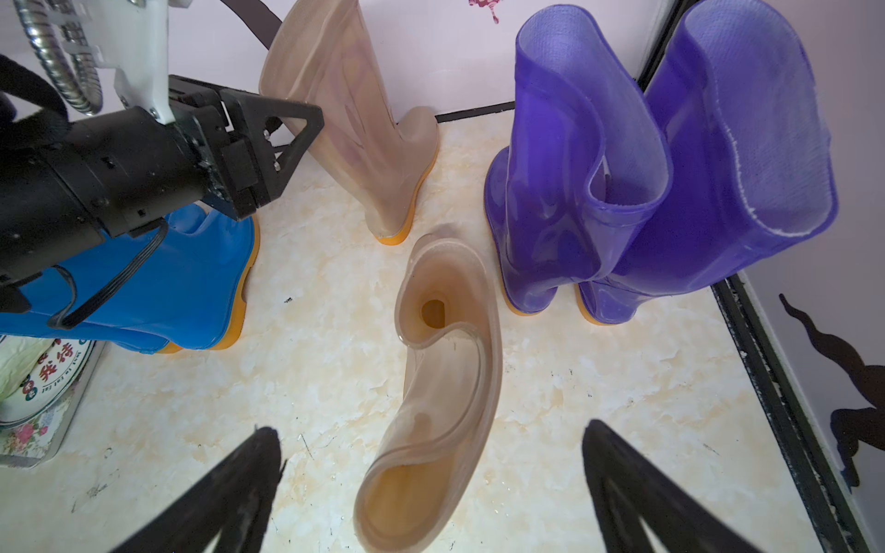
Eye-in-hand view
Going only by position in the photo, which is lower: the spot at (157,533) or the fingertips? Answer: the spot at (157,533)
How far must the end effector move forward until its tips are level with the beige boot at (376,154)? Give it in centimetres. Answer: 32.1 cm
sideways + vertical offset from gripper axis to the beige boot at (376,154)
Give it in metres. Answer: left 0.068 m; up 0.033 m
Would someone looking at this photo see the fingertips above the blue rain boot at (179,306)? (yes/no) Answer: no
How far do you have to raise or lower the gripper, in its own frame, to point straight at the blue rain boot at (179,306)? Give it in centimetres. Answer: down 12.4 cm
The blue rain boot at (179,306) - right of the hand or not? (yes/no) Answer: no
